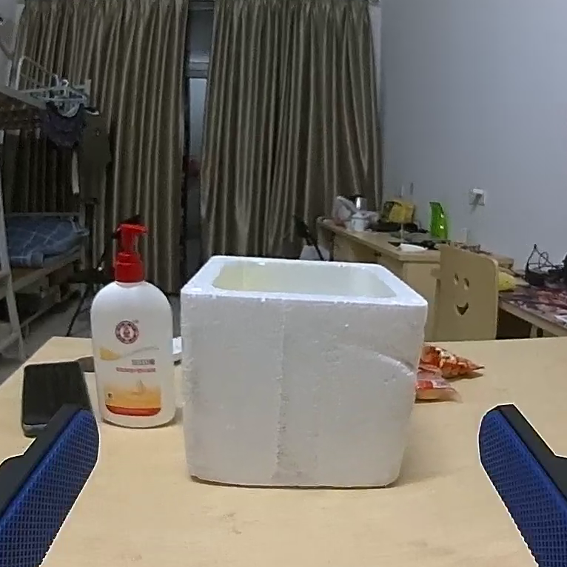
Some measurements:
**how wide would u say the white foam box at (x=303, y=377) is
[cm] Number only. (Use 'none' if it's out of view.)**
17.4

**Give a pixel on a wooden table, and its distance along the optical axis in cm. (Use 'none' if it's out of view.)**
(x=285, y=559), 26.0 centimeters

